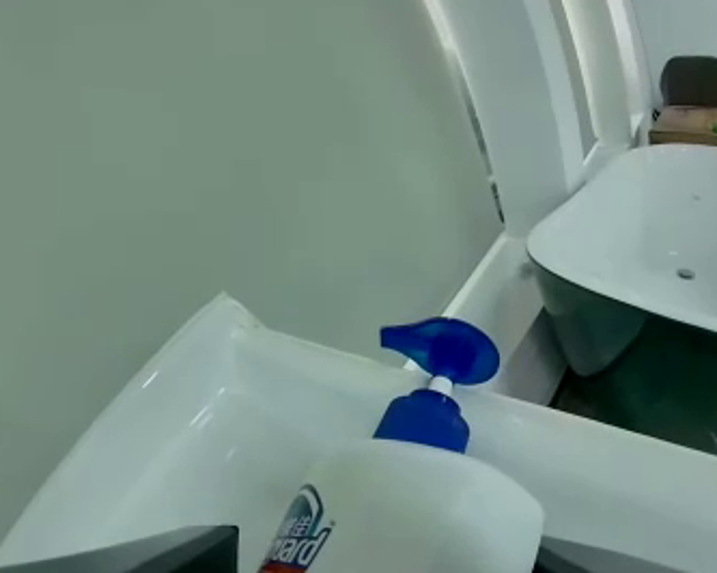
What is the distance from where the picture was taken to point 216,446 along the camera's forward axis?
0.21m

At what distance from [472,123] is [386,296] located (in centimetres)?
48.8

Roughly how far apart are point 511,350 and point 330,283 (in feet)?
1.18

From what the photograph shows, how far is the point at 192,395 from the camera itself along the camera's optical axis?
0.23 m

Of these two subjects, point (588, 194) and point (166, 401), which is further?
point (588, 194)

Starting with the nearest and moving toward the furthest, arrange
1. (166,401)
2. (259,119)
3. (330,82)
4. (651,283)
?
(166,401)
(259,119)
(330,82)
(651,283)

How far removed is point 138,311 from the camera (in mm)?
340

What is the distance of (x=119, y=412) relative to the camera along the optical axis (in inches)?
8.07

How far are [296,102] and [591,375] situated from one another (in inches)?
23.90

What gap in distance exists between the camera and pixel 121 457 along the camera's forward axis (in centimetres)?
19.1

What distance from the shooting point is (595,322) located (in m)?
0.36

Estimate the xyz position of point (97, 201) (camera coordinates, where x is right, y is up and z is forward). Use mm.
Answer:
(-278, 107, 311)

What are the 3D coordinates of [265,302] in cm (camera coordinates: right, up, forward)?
(-12.7, -1.9, 44.5)

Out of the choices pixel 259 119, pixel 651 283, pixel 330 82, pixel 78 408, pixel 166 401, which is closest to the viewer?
pixel 166 401

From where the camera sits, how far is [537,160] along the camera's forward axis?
74.0 centimetres

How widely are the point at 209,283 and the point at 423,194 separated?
43.4 centimetres

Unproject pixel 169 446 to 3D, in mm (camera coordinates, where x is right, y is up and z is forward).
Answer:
(-148, -115, 209)

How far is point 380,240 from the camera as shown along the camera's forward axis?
57.7cm

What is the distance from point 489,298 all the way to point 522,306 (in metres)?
0.07

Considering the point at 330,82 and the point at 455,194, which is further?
the point at 455,194

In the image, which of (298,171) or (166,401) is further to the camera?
(298,171)

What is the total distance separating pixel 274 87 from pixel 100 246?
30.3cm

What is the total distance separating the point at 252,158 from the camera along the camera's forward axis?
16.84 inches
